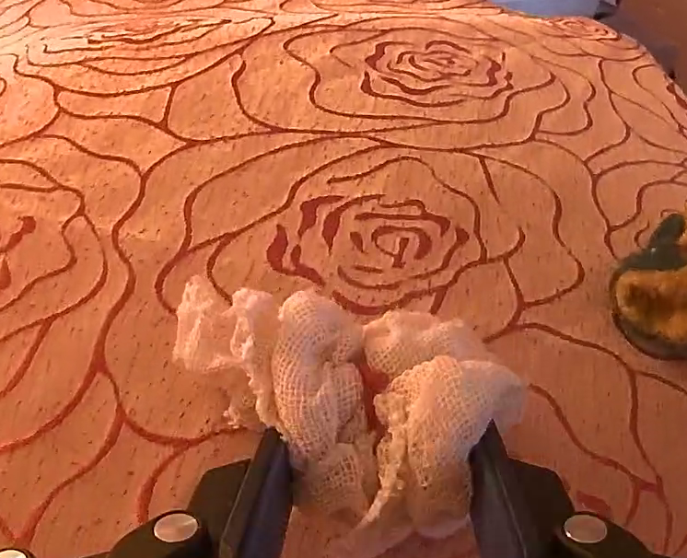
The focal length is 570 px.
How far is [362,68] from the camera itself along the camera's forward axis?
9.55 inches

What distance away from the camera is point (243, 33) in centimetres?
24.8

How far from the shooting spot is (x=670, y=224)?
17.7 cm

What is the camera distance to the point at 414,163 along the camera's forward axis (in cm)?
20.6

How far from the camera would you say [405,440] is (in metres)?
0.101

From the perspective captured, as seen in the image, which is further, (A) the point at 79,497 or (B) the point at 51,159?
(B) the point at 51,159

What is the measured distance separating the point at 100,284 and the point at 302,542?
0.299 ft

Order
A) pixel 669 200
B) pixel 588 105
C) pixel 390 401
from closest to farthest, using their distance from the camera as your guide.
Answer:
pixel 390 401 → pixel 669 200 → pixel 588 105

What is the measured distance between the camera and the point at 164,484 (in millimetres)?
124

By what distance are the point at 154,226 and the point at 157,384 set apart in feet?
0.180

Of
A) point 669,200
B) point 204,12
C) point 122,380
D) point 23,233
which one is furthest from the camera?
point 204,12

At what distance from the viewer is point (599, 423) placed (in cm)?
15.0

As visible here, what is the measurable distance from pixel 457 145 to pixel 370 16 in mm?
108

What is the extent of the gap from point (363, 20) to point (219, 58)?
0.083 m

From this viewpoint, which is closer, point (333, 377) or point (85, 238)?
point (333, 377)

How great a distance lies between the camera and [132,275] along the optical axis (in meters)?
0.159

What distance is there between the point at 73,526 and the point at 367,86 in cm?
19.9

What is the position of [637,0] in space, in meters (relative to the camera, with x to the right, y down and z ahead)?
(0.879, -0.853, 1.406)

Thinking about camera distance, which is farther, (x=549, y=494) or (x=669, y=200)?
(x=669, y=200)

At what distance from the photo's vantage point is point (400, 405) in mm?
104

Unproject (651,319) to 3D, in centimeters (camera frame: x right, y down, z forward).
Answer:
(9.9, 1.3, 16.3)

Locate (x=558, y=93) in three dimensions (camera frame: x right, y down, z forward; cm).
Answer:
(10.7, -9.4, 26.0)
